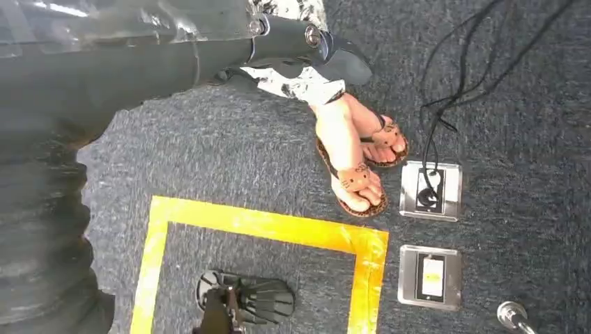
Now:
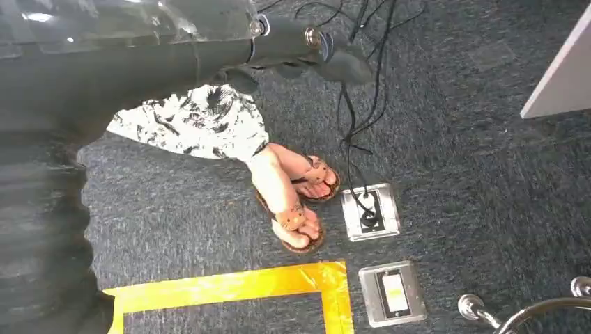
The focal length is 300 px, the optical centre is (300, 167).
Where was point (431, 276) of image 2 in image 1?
[476, 273]
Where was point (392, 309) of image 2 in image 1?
[424, 291]
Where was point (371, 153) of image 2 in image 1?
[451, 127]
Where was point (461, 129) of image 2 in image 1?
[573, 124]
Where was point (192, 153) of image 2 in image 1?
[259, 85]
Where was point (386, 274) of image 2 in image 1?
[429, 257]
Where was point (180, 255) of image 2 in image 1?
[227, 182]
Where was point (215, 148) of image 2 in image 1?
[285, 85]
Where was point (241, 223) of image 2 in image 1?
[291, 166]
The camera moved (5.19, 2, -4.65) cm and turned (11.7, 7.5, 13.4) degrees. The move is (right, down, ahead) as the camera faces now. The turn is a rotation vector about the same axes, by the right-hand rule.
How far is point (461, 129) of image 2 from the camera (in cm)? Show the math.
In image 1: (573, 124)
Lens distortion: small
With the camera's turn undone = (573, 124) rotated by (-11.7, -7.5, -13.4) degrees = (495, 136)
Parallax in x = 495 − 461 = 34 px
Pixels from centre = 495 − 300 = 195 px
Depth = (focal length × move right − pixels from centre × move ahead) / parallax = (300 × 5.19 − 195 × (-4.65)) / 34 = (1557 − (-906.75)) / 34 = 2463.75 / 34 = 72.5 cm
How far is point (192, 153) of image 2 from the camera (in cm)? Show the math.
In image 1: (259, 85)
Lens distortion: small
With the camera's turn undone = (259, 85) rotated by (-11.7, -7.5, -13.4) degrees = (209, 162)
Parallax in x = 209 − 192 = 17 px
Pixels from centre = 209 − 300 = -91 px
Depth = (focal length × move right − pixels from centre × move ahead) / parallax = (300 × 5.19 − (-91) × (-4.65)) / 17 = (1557 − 423.15) / 17 = 1133.85 / 17 = 66.7 cm
